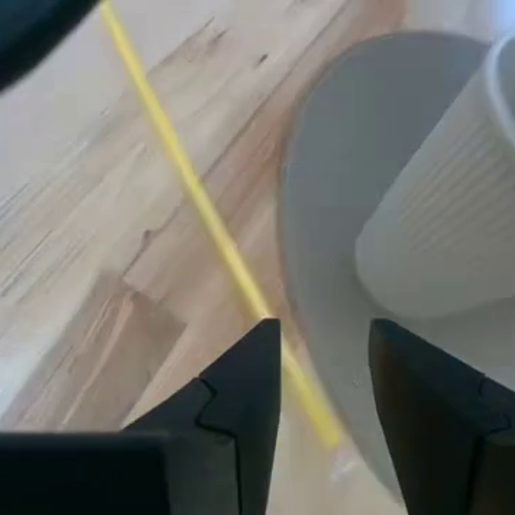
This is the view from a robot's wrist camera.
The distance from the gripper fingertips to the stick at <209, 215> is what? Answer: 11.8 cm
